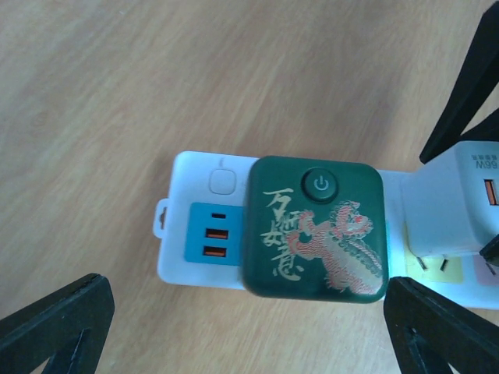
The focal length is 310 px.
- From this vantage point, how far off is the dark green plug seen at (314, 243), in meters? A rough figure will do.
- 0.12 m
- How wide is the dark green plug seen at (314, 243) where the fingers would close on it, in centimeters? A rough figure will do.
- 6 cm
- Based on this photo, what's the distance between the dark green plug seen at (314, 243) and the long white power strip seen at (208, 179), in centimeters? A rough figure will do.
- 9 cm
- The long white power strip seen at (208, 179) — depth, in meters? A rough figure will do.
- 0.18 m
